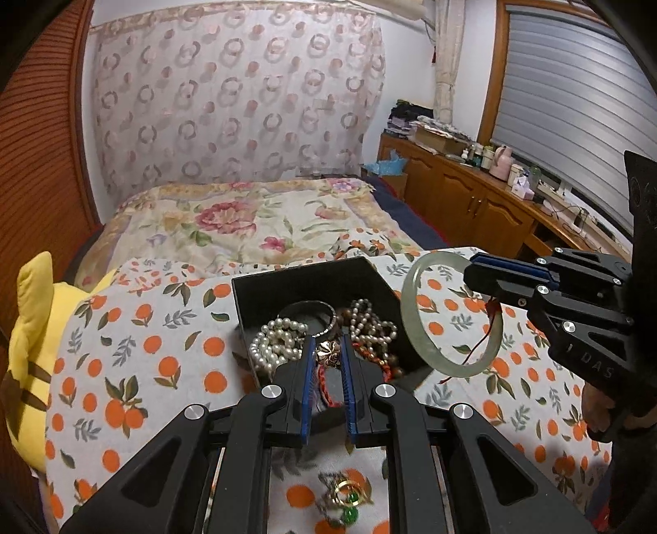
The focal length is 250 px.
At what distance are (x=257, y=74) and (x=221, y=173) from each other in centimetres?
82.2

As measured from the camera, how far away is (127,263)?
0.460m

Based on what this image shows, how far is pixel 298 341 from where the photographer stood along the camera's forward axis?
0.197 meters

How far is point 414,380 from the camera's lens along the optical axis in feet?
0.549

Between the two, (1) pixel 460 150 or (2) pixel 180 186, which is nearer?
(2) pixel 180 186

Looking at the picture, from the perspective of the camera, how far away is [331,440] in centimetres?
16.3

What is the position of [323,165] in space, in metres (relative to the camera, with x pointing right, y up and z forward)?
(-0.037, 0.945, 1.938)

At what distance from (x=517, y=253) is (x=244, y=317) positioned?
1.400 meters

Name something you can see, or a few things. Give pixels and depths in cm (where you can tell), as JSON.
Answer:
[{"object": "yellow plush toy", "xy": [25, 353]}, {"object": "black jewelry box", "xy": [304, 284], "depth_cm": 23.2}, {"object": "silver bangle", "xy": [308, 314]}, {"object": "rose-gold flower charm", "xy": [329, 351], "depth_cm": 20.4}, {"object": "flowered bed", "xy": [255, 222], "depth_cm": 93.3}, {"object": "wooden cabinet", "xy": [464, 201], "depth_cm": 135.2}]

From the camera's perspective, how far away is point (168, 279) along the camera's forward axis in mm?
491

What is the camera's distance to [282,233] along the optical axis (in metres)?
0.899

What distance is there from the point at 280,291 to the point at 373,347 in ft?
0.323

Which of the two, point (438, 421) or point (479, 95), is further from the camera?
point (479, 95)

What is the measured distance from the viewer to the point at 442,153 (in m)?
1.466

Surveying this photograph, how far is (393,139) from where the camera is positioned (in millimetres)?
1839

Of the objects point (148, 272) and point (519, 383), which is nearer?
point (519, 383)

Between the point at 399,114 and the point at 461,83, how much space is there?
2.144 feet

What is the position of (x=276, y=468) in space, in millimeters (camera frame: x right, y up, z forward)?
(-37, -134, 141)
